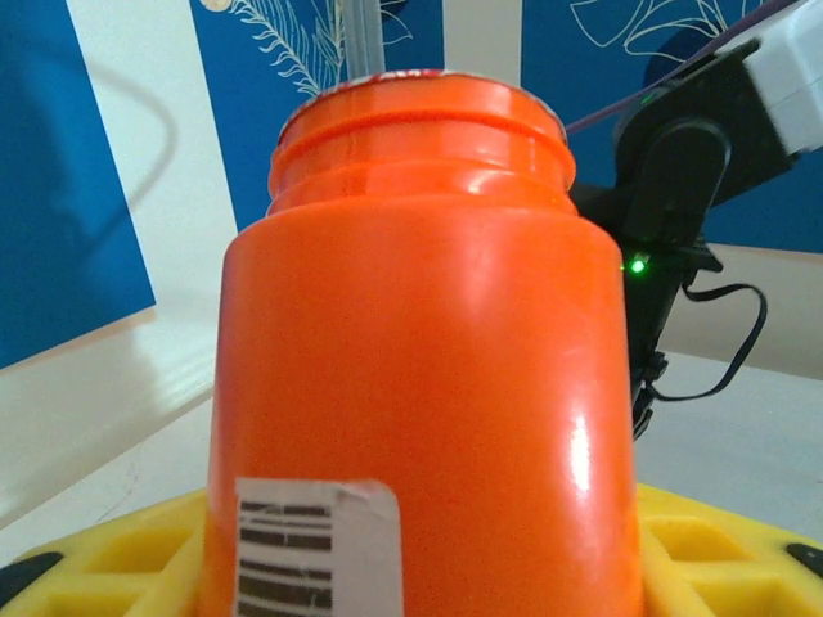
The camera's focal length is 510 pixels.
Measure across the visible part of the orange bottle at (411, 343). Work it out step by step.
Physical size ≈ 5.1 cm
Edge pixels: (219, 343), (625, 343)
Size in the image = 625 - 219 = 406 px
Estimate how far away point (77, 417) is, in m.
0.50
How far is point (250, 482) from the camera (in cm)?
5.6
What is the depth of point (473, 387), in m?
0.05
